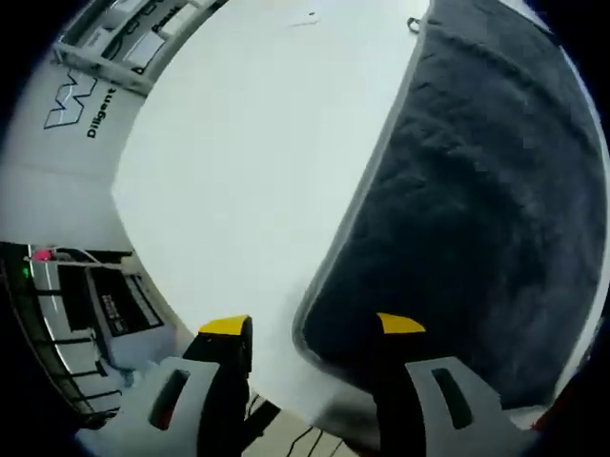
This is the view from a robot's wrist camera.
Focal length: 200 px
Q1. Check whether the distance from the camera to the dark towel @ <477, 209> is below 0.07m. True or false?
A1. False.

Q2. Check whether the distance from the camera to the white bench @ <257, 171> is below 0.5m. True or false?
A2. True.

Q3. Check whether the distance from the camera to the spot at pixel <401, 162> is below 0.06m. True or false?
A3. False.

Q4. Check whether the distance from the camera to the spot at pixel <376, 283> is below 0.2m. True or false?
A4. True.

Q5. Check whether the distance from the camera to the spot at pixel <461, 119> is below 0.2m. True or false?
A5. True.

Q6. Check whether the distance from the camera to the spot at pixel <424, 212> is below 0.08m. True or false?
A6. False.

